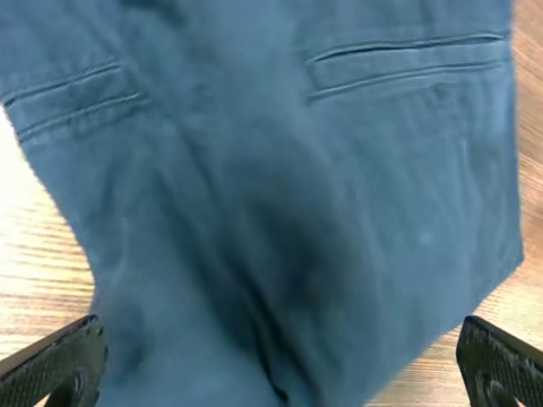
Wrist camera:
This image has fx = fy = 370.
Query: Can you measure the point at 307,145 to the point at 302,110? I need it in centimetres. Answer in JSON.
Result: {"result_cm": 1.9}
Query: Is the point at 157,158 nearer the camera than the point at 307,145, or is it the reverse? Answer in JSON.
Result: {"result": "point at 157,158"}
Query: Checking: how far is the point at 302,110 from my camera right now? I need it in centimetres. Answer in JSON.
Result: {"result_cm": 19.7}
Query: Give me the depth of the point at 52,322. I need it in centimetres. Answer in JSON.
Result: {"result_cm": 15.3}
Query: Quick one: depth of the point at 261,22? I need it in centimetres. Answer in JSON.
Result: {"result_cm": 18.6}
Query: Depth reading at the point at 169,216? I need it in centimetres. Answer in JSON.
Result: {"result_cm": 17.0}
Query: I'd like the distance from the camera to the point at 106,245. I need it in centimetres. Answer in JSON.
Result: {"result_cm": 16.0}
Query: how far between the point at 52,322 and the point at 169,216
I need it in centimetres. Answer in JSON.
Result: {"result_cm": 6.4}
